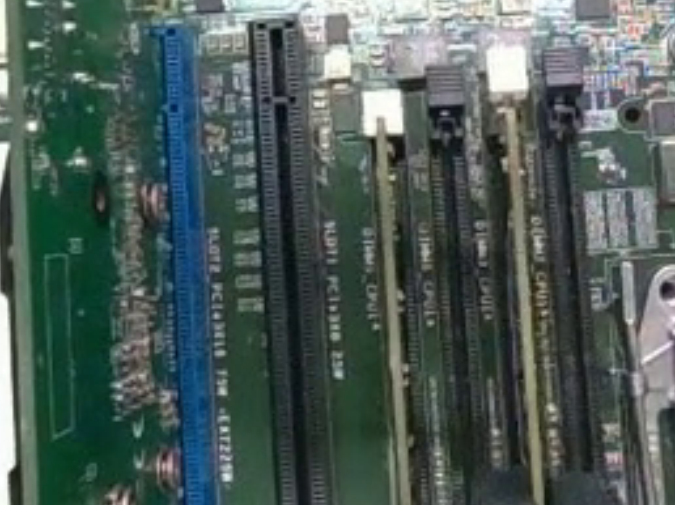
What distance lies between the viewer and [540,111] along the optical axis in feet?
0.588

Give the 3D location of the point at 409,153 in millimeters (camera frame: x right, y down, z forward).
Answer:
(13, -18, 184)

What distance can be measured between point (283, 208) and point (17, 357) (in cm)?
7.1

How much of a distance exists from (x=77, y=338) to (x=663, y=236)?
103 millimetres

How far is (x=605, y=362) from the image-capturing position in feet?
0.606

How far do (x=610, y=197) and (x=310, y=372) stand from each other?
0.062 meters

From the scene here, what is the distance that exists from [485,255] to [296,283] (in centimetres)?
3.4

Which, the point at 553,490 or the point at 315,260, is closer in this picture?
the point at 553,490

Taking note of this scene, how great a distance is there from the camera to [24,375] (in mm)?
122

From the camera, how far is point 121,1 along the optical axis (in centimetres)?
15.6

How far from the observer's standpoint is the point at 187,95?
7.32 inches

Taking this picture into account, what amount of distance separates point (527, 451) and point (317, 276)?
4.7cm

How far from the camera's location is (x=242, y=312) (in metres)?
0.191

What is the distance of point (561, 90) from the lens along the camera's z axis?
0.552 ft

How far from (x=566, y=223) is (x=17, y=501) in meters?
0.102

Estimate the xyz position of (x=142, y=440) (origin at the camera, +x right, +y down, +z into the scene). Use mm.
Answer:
(-28, 27, 159)

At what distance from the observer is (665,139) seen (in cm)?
18.2

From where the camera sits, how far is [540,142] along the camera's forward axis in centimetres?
18.2

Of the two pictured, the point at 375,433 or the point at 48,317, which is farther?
the point at 375,433

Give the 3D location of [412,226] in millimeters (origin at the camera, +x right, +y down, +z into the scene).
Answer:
(13, -5, 186)

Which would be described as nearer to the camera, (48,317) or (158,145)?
(48,317)

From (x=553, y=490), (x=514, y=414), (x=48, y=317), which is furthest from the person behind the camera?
(x=514, y=414)

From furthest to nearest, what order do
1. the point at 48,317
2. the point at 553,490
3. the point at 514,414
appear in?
the point at 514,414 → the point at 553,490 → the point at 48,317
